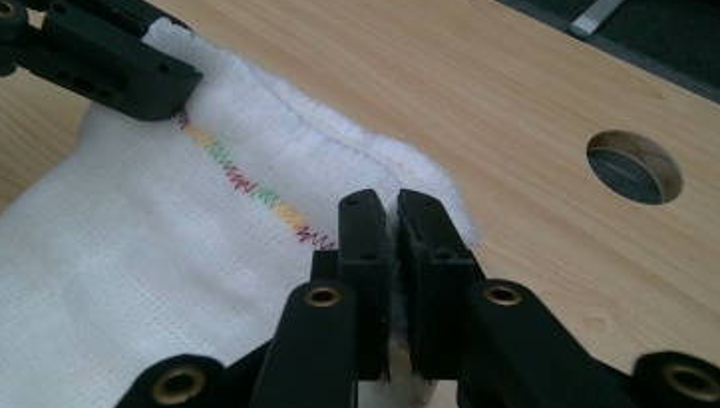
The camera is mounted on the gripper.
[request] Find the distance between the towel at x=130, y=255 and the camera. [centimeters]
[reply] 12cm or so.
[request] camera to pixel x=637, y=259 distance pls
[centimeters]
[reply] I'd say 20cm.
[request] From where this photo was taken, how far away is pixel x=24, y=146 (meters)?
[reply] 0.20m.
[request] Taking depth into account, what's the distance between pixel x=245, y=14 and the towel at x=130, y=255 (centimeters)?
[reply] About 21cm apart.
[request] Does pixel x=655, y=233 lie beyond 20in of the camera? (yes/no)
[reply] No
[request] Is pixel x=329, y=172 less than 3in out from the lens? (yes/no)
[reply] No
